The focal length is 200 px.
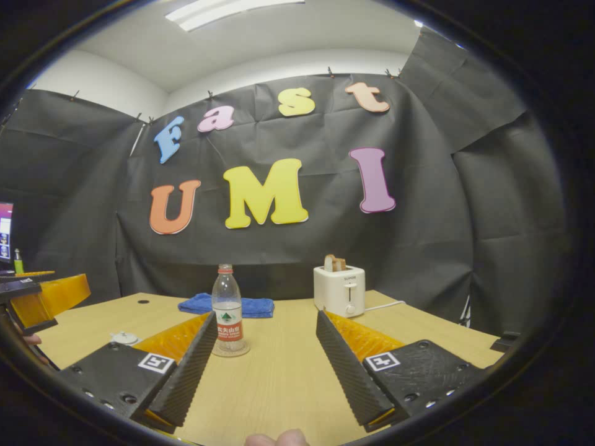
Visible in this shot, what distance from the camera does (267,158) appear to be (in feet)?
2.699

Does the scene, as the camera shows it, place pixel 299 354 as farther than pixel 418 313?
No

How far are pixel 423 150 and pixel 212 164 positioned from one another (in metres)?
0.930

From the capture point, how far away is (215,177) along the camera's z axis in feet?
2.772

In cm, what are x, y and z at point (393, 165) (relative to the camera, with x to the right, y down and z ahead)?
(36.7, -24.9, 67.8)

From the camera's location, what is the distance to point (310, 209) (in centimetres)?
72.3

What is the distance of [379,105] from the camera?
771 mm

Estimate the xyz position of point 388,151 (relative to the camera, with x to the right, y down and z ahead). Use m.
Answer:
(0.362, -0.318, 0.697)

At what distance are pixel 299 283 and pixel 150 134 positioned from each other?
143.1 centimetres

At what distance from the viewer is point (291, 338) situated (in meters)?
0.383

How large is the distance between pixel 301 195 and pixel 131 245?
0.916 metres

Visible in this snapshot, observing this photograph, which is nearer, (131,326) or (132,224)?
(131,326)

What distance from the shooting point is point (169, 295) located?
752 mm

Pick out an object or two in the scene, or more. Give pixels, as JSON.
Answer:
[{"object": "water bottle", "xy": [227, 311]}]

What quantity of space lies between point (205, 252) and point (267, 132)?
2.207 ft

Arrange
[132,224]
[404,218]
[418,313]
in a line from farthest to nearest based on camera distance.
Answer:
1. [132,224]
2. [404,218]
3. [418,313]

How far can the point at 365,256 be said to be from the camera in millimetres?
670

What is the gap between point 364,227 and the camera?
2.198ft
